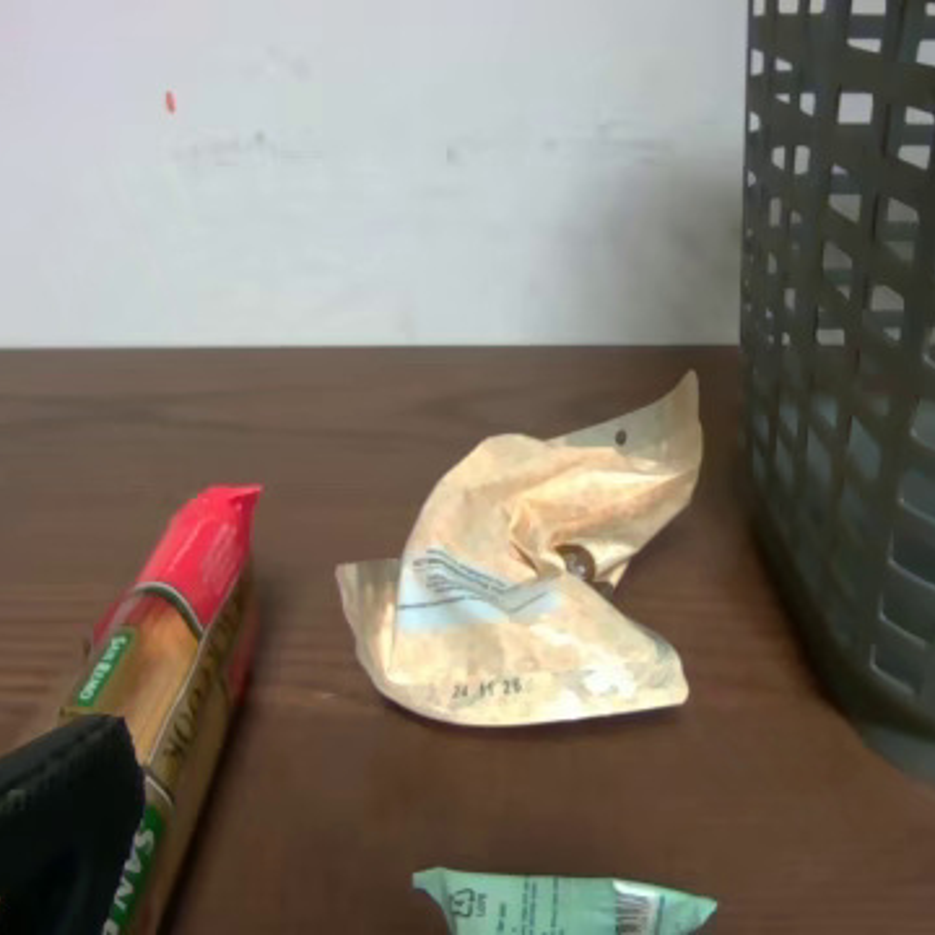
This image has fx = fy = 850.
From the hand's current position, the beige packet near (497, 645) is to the left.
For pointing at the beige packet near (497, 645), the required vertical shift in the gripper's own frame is down.
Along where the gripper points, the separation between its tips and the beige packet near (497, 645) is 7 in.
